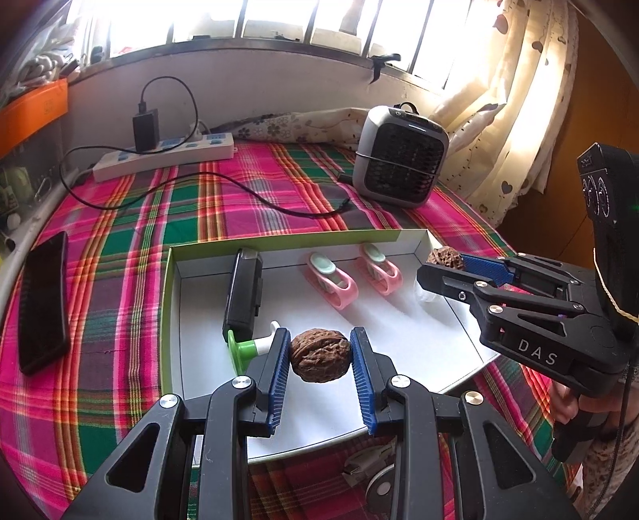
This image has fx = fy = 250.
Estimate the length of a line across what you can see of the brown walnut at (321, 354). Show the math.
True span ≈ 2.6 cm
Endpoints: (321, 328), (321, 383)
Span in pixels = 383 - 328 = 55 px
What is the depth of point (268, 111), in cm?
42.0
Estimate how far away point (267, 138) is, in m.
0.42
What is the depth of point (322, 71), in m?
0.39
